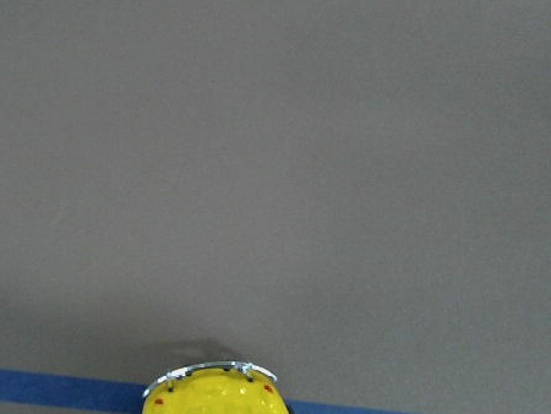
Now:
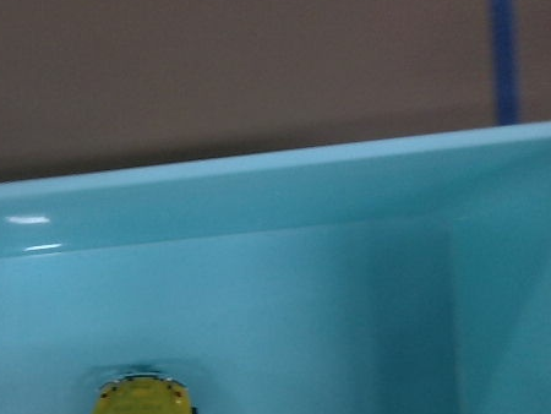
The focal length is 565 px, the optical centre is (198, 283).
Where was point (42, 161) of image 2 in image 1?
out of view
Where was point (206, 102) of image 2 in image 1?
out of view
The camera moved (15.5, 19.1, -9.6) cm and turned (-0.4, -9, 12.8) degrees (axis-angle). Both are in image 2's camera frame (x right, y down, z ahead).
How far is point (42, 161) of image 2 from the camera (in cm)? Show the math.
Same point in image 1: out of view, so can't triangulate
Estimated depth ≈ 27.5 cm
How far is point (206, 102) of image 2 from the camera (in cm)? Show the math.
Same point in image 1: out of view, so can't triangulate
Estimated depth ≈ 26.8 cm
